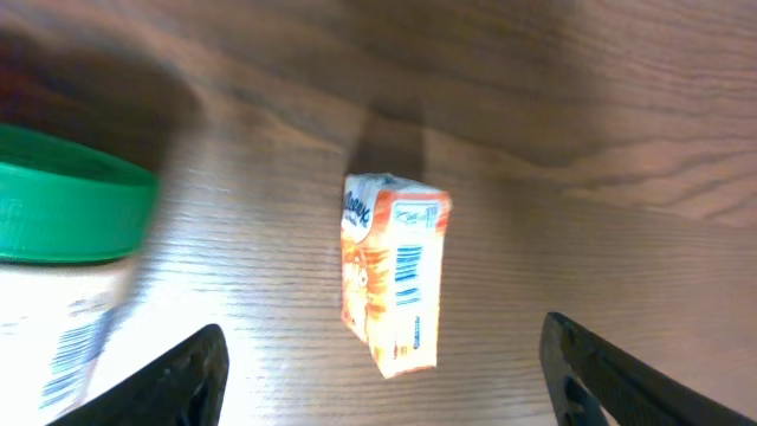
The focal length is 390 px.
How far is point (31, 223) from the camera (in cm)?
9.0
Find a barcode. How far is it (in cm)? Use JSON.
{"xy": [408, 252], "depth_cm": 13.7}
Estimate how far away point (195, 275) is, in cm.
16.6
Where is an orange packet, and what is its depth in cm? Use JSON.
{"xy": [395, 208], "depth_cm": 13.1}
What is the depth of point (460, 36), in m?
0.189
